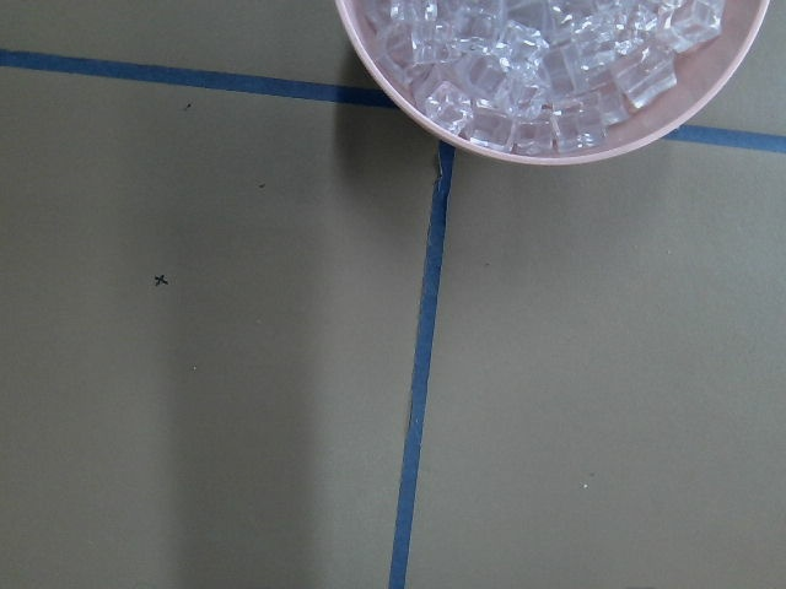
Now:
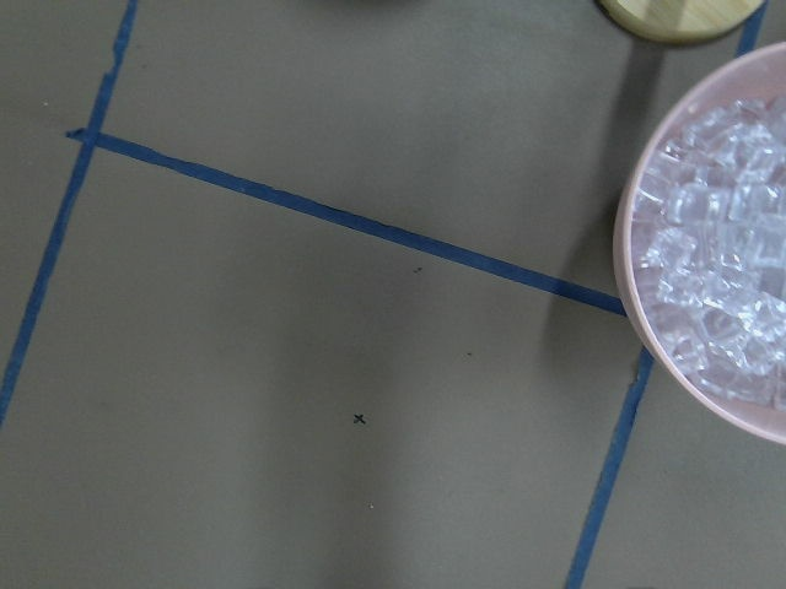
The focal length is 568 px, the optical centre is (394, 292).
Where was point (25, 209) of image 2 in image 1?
out of view
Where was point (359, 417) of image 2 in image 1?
[160, 279]
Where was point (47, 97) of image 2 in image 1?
out of view
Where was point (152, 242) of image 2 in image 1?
out of view
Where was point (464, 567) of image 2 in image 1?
[306, 407]
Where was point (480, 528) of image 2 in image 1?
[313, 363]
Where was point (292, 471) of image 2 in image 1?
[105, 350]
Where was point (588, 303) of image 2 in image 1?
[374, 105]
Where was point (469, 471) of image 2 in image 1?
[289, 308]
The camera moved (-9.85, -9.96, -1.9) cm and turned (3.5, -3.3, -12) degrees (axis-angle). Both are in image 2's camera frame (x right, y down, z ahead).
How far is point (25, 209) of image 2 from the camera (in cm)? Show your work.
In image 1: out of view, so can't triangulate
Depth ~ 39.6 cm
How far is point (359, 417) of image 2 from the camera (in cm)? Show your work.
In image 1: (160, 279)
Lens distortion: small
Corrected for the turn = (160, 279) rotated by (-3.5, 3.3, 12) degrees = (202, 269)
Disparity in x = 202 - 359 = -157 px
Pixels from centre = 202 - 394 = -192 px
Depth = (focal length * move right - pixels from centre * move ahead) / disparity = (568 * (-9.85) - (-192) * (-1.9)) / (-157) = (-5594.8 - 364.8) / (-157) = -5959.6 / (-157) = 38.0 cm
